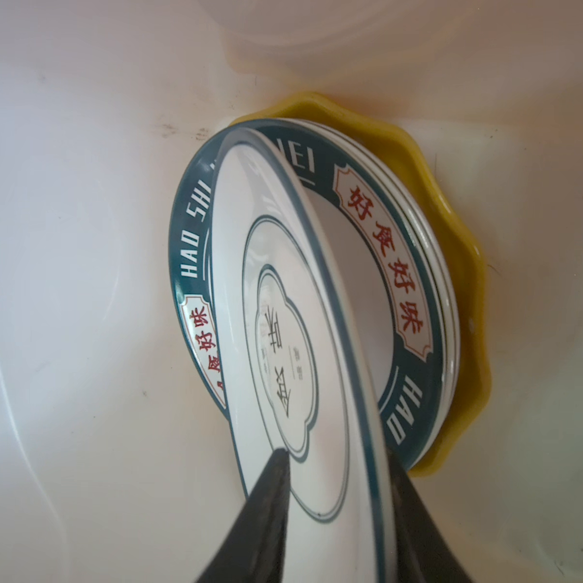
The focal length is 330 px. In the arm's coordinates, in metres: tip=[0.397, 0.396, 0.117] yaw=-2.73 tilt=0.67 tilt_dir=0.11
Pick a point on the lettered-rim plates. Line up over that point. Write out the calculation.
Lettered-rim plates: pixel (394, 282)
Spot straight below the gripper: (403, 380)
Gap right in the image ≈ -0.006 m
Gap up in the image ≈ 0.038 m
Image right, in the arm's axes = (cos(yaw), sin(yaw)) = (cos(-2.73), sin(-2.73)) = (-0.916, -0.400)
Image up, in the arm's axes = (-sin(yaw), cos(yaw)) = (0.400, -0.916)
Move = gap right × image right + gap up × image up = -0.006 × (-0.916, -0.400) + 0.038 × (0.400, -0.916) = (0.021, -0.032) m
Target = tip + move = (0.397, 0.396) + (0.021, -0.032) = (0.418, 0.364) m
Length of the move = √(0.021² + (-0.032)²) = 0.038 m
Lined up already (within 0.02 m)? 0.038 ≥ 0.02, so no
